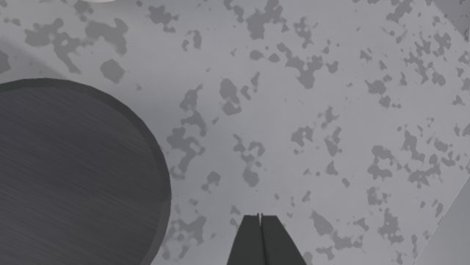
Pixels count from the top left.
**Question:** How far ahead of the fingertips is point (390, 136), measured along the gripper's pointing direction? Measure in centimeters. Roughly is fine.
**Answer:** 9

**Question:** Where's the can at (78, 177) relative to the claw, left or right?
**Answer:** left

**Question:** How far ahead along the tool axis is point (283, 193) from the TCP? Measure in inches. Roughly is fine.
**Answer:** 2

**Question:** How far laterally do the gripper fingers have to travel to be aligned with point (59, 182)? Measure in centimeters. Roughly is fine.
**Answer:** left by 7

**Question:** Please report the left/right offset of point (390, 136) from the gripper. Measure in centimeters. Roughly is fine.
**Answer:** right by 8

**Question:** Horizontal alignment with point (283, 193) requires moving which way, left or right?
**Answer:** right

